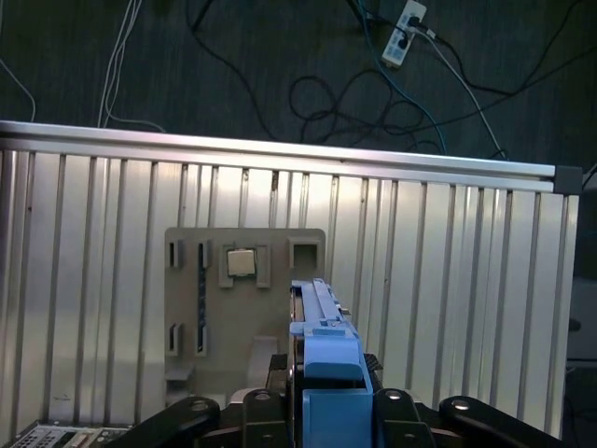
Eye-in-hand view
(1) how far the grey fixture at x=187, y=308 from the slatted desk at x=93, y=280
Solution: Roughly 13.0 centimetres.
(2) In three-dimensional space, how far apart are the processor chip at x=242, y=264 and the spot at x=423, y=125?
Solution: The distance is about 111.1 centimetres.
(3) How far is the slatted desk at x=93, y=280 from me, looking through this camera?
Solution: It's about 48.3 centimetres away.
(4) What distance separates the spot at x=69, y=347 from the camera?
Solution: Close to 48.1 centimetres.
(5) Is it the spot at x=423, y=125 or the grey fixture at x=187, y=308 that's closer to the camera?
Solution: The grey fixture at x=187, y=308 is in front.
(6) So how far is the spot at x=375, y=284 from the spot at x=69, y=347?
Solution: It comes to 41.3 centimetres.
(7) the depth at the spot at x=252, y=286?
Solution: I'd say 48.0 centimetres.
